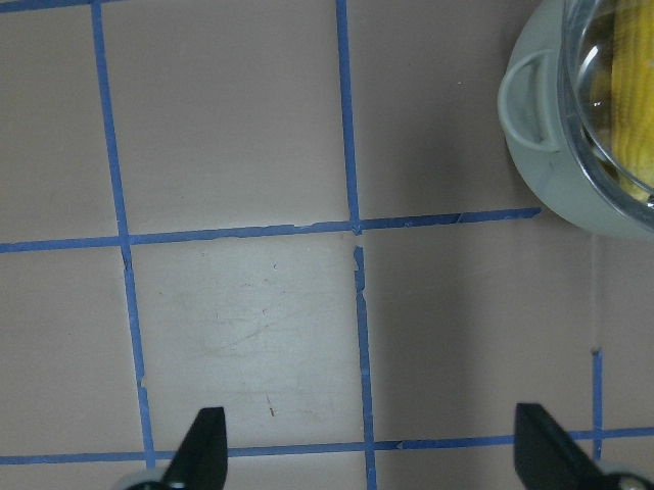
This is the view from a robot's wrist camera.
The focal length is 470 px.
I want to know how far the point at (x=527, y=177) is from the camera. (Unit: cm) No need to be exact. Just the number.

41

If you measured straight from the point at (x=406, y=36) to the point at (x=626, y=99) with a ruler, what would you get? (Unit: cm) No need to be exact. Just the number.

20

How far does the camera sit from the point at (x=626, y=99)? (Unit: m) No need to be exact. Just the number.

0.38

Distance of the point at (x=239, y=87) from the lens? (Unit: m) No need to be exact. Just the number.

0.46

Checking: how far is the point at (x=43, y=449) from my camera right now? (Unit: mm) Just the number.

519

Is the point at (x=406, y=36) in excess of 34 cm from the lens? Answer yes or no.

Yes.

